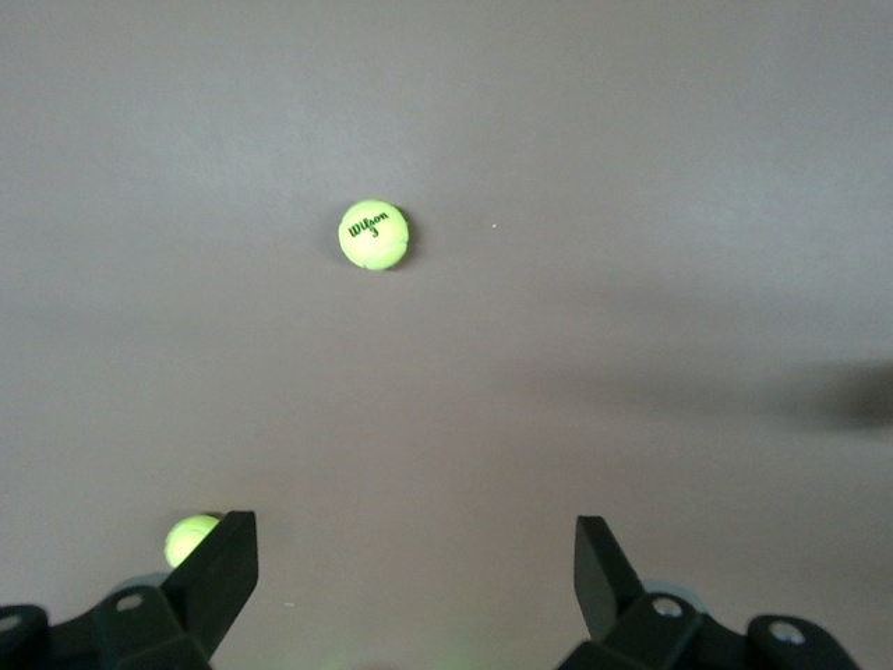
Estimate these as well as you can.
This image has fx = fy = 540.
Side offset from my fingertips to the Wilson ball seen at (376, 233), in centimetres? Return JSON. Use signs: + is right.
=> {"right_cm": -6.3}
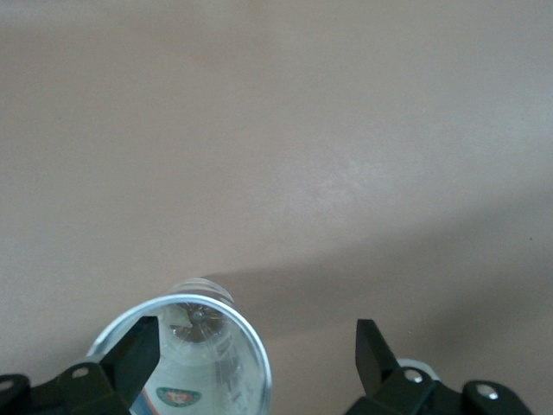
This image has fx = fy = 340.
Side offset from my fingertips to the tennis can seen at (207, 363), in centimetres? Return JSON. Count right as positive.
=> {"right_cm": -4.0}
